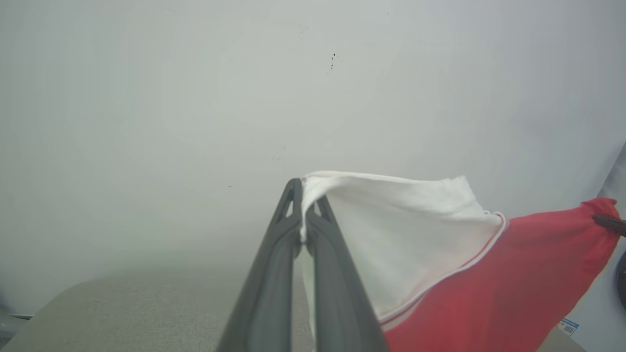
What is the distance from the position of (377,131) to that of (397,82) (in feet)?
0.42

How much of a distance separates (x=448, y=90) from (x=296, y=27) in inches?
16.46

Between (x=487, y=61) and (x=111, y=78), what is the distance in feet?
2.98

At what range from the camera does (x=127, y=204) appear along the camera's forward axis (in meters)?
0.58

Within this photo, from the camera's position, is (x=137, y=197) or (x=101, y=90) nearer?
(x=101, y=90)

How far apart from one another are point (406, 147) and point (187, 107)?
55.8 centimetres

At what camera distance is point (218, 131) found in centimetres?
56.6

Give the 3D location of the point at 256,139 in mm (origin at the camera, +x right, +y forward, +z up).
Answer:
(-138, 585, 68)

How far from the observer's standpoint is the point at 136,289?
17.07 inches

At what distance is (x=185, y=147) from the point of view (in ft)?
1.86

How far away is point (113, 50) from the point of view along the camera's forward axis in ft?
1.60

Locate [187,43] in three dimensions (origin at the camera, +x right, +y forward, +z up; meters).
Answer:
(-0.270, 0.505, 0.265)

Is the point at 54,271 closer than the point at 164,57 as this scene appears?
No

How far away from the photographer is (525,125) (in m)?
0.69

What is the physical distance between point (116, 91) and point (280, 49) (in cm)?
37.3

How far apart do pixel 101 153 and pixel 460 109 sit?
90.9cm

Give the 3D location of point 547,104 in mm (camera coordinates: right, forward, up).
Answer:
(693, 680, 185)

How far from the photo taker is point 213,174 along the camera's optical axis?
1.947 feet

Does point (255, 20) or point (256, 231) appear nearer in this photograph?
point (255, 20)

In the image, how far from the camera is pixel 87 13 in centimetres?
46.0

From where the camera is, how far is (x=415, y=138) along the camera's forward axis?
64.7cm
